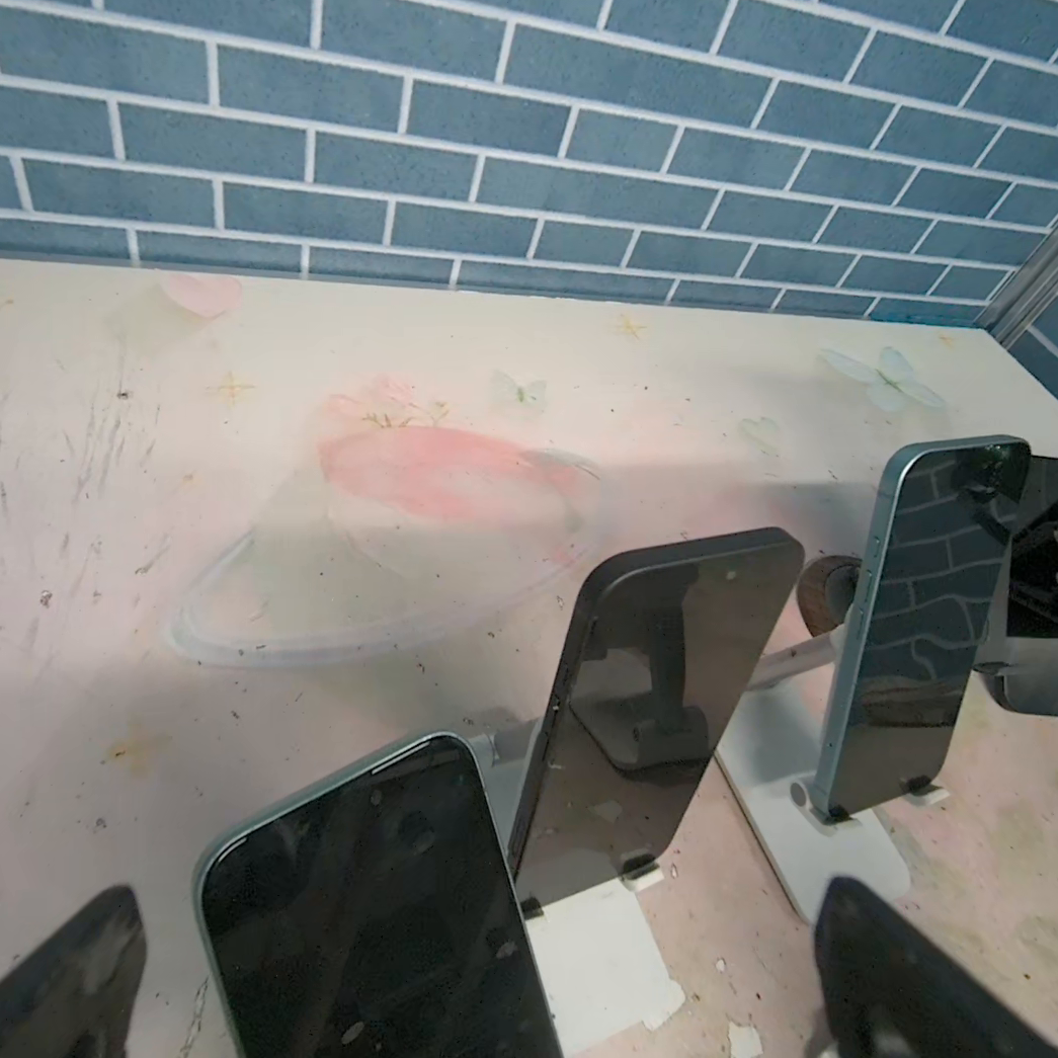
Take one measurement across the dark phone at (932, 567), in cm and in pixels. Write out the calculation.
Physical size ≈ 14.7 cm
Edge pixels: (874, 805), (964, 440)
Size in the image = √((964 − 874)² + (805 − 440)²) = 376 px
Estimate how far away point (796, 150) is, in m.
0.571
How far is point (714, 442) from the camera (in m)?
0.506
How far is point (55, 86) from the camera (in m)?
0.422
